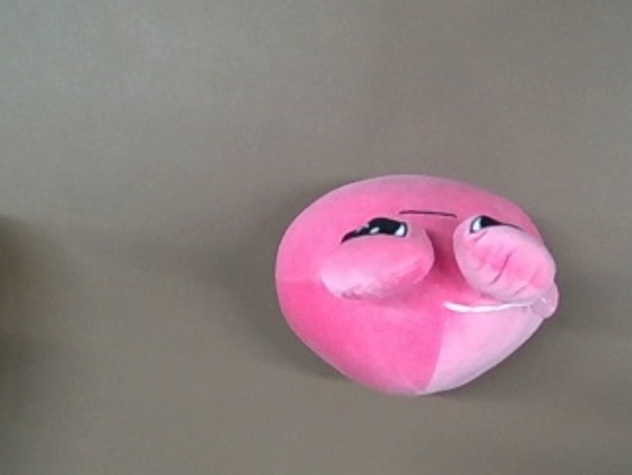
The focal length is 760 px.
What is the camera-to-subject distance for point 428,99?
1.871 feet

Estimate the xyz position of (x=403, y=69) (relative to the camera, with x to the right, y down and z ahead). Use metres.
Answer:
(0.066, -0.126, 0.570)

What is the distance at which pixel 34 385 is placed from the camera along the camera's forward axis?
2.058ft

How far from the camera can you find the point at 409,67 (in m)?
0.570

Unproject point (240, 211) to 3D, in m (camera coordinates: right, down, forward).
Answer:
(-0.058, -0.020, 0.595)

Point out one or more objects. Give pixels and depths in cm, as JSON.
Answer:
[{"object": "toy", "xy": [409, 289], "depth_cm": 42.6}]

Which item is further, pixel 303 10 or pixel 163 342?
pixel 163 342

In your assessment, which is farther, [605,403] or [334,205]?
[605,403]

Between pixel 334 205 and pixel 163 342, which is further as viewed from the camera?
pixel 163 342

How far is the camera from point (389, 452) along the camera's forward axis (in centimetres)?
60.0

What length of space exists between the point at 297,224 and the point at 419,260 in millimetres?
137

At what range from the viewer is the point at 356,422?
601 mm

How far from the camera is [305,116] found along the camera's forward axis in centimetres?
58.2

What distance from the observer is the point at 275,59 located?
1.904ft

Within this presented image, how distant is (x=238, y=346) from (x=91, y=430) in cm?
14.2

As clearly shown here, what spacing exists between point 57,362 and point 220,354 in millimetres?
133

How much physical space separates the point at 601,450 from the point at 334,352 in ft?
0.815

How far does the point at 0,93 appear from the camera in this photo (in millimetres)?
606
